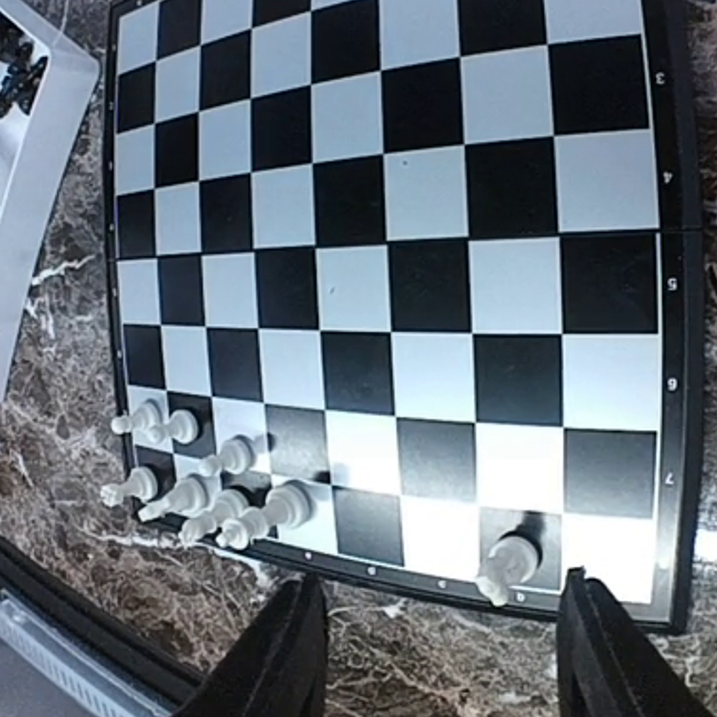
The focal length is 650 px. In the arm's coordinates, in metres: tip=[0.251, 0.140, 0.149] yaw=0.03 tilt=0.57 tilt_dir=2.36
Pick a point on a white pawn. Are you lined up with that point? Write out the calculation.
White pawn: at (139, 486)
Going straight down, the gripper lands at: (595, 423)
Gap right in the picture ≈ -0.219 m
Gap up in the picture ≈ -0.059 m
Picture right, in the arm's axes = (cos(yaw), sin(yaw)) = (cos(0.03), sin(0.03)) = (1.000, 0.030)
Picture up, in the arm's axes = (-sin(yaw), cos(yaw)) = (-0.030, 1.000)
Move = gap right * picture right + gap up * picture up = -0.219 * (1.000, 0.030) + (-0.059) * (-0.030, 1.000) = (-0.217, -0.066) m
Goal = tip + move = (0.251, 0.140) + (-0.217, -0.066) = (0.034, 0.074) m
Length of the move = sqrt((-0.217)^2 + (-0.066)^2) = 0.227 m
Lined up (within 0.02 m)? 0.227 >= 0.02, so no
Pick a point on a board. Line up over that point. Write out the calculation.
Board: at (401, 154)
Going straight down, the gripper lands at: (595, 423)
Gap right in the picture ≈ -0.070 m
Gap up in the picture ≈ 0.091 m
Picture right, in the arm's axes = (cos(yaw), sin(yaw)) = (cos(0.03), sin(0.03)) = (1.000, 0.030)
Picture up, in the arm's axes = (-sin(yaw), cos(yaw)) = (-0.030, 1.000)
Move = gap right * picture right + gap up * picture up = -0.070 * (1.000, 0.030) + 0.091 * (-0.030, 1.000) = (-0.073, 0.089) m
Goal = tip + move = (0.251, 0.140) + (-0.073, 0.089) = (0.178, 0.229) m
Length of the move = sqrt((-0.073)^2 + 0.089^2) = 0.115 m
Lined up before the move (within 0.02 m)? 0.115 >= 0.02, so no
